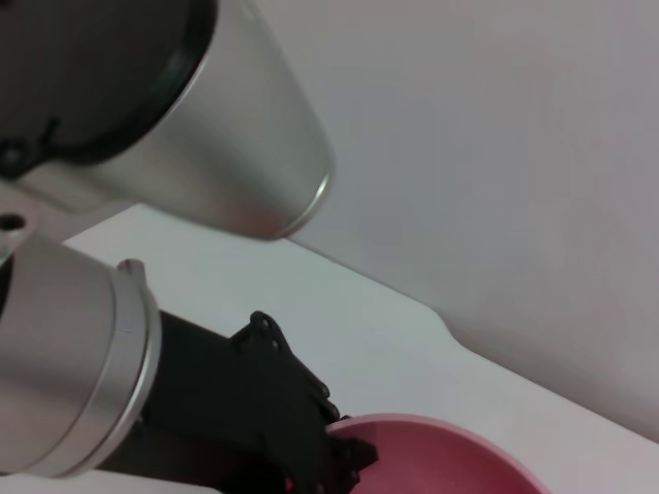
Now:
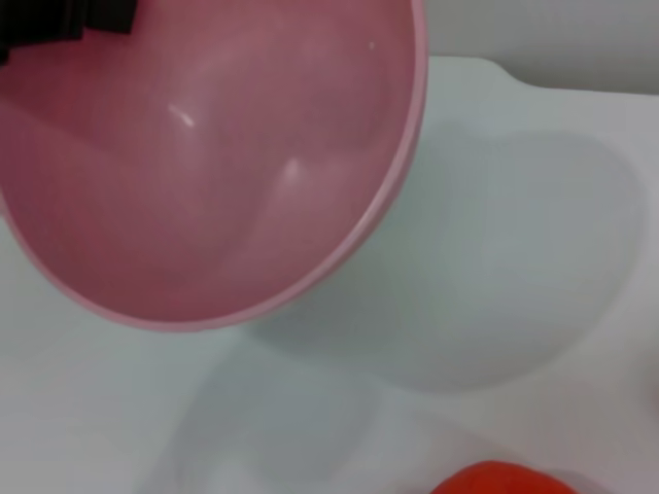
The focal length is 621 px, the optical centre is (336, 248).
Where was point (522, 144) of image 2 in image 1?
[450, 393]
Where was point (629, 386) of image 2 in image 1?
out of view
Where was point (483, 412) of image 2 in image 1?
out of view
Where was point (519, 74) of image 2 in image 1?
[454, 332]
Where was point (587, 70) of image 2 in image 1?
[501, 350]
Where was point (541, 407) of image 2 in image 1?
out of view
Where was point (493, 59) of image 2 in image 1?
[440, 315]
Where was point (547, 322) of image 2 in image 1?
out of view
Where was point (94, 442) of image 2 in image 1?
out of view
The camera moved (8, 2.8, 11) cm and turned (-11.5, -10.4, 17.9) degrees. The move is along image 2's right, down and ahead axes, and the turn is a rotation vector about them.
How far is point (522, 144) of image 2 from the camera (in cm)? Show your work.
Same point in image 1: (450, 393)
Lens distortion: small
With the camera's turn undone = (450, 393) rotated by (11.5, 10.4, -17.9) degrees = (589, 211)
Shift in x = 589 - 522 = 67 px
Pixels from centre = 589 - 336 = 253 px
Depth = (focal length * move right - pixels from centre * move ahead) / shift = (621 * 8 - 253 * 11) / 67 = (4968 - 2783) / 67 = 2185 / 67 = 32.6 cm
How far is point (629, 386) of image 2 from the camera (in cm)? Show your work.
Same point in image 1: out of view, so can't triangulate
Estimated depth: about 23.3 cm
